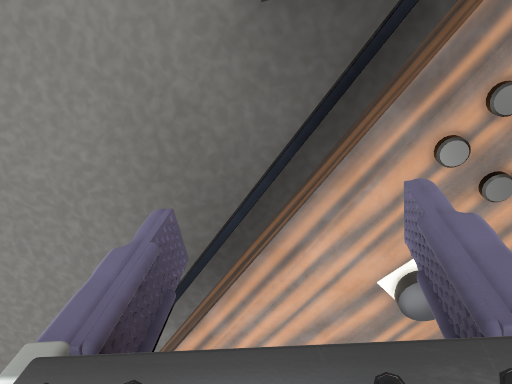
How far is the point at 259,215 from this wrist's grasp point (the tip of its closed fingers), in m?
1.344

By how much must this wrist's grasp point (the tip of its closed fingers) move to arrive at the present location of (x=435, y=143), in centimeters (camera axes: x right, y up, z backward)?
(21.3, 7.5, -29.5)

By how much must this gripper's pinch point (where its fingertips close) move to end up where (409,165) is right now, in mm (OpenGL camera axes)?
(187, 48, -311)

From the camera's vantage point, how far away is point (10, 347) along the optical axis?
6.669 ft

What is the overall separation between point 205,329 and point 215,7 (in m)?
1.015

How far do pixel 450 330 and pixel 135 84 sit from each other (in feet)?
4.533

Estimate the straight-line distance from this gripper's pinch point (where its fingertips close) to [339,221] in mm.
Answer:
373

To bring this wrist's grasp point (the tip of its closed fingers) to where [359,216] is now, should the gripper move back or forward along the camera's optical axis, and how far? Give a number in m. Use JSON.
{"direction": "forward", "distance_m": 0.350}

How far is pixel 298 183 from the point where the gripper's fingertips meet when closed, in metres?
1.271

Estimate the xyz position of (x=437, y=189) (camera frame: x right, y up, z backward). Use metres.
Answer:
(0.065, 0.001, -0.127)

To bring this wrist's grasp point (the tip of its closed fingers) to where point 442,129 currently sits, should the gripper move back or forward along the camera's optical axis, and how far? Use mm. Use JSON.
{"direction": "forward", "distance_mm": 287}

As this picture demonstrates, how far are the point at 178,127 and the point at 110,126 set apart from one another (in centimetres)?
27.4

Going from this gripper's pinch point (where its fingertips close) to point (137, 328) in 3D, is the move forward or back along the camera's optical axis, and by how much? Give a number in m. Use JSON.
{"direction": "back", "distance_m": 0.038}

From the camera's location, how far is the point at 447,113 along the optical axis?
1.414 feet

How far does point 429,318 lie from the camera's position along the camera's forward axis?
519 mm

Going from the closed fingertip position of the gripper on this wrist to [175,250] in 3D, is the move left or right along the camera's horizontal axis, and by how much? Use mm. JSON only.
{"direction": "left", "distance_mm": 48}

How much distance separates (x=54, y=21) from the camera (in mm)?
1247

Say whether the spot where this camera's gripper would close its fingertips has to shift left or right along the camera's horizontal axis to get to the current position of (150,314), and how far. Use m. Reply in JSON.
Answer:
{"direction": "left", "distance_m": 0.050}

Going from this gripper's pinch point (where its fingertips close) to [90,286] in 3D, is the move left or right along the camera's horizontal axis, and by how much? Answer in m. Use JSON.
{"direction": "left", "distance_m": 0.064}

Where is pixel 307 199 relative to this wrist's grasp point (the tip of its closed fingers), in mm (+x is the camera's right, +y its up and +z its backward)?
(58, 3, -342)
